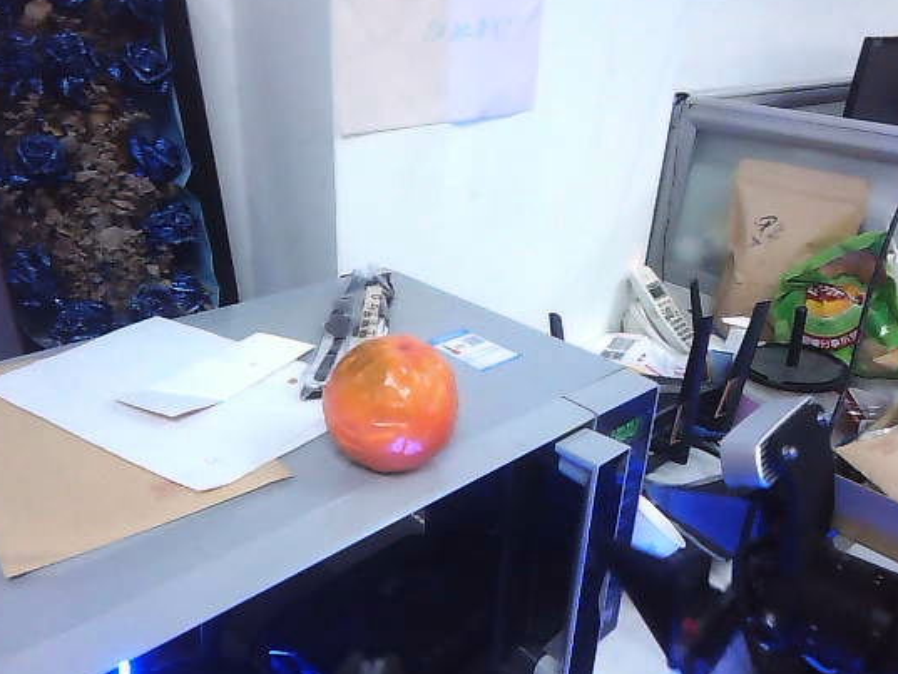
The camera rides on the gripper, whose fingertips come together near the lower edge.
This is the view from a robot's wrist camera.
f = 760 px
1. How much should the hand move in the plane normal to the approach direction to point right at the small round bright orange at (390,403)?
left by 0.9in, then down by 5.3in
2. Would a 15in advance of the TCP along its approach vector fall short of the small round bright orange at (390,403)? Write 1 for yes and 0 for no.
0
